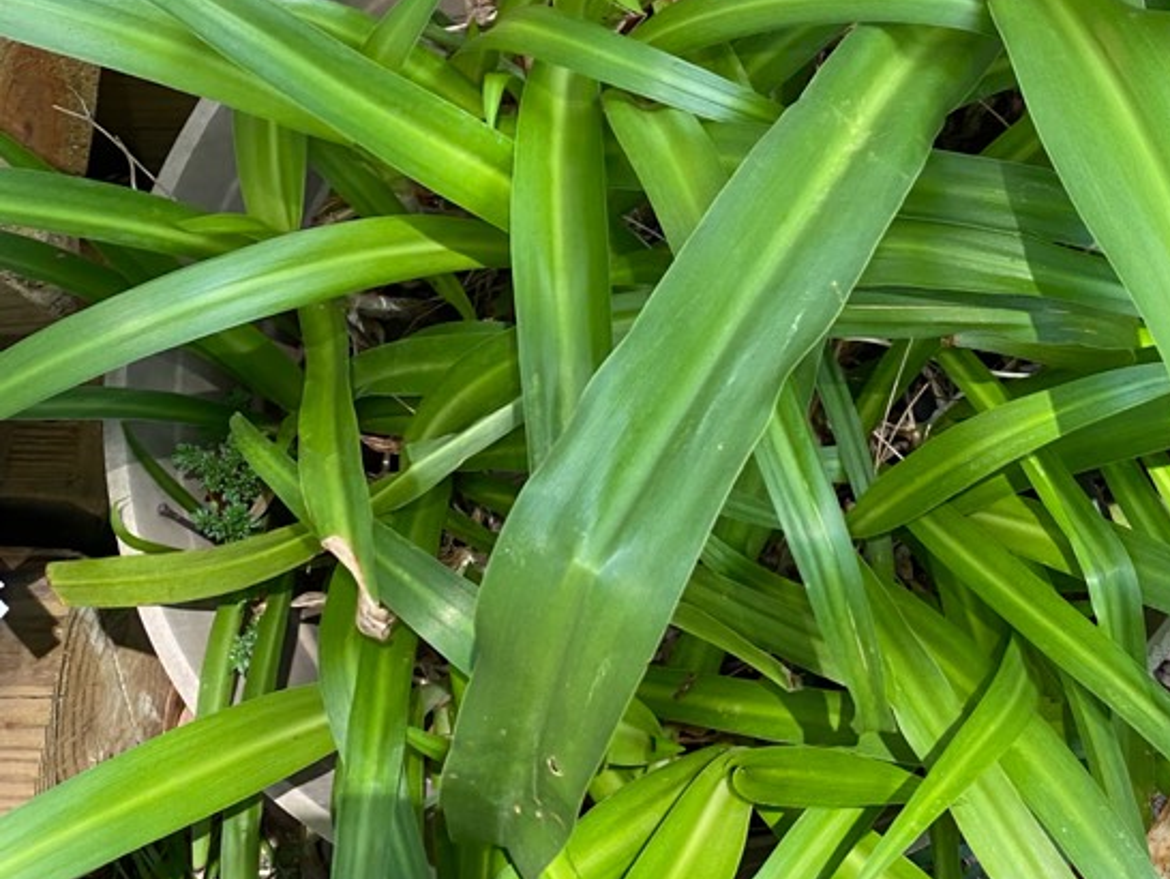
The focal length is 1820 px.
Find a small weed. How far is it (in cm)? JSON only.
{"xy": [221, 492], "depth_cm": 69.8}
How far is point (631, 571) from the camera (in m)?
0.492
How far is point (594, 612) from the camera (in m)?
0.493
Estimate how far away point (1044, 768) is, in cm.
62.0
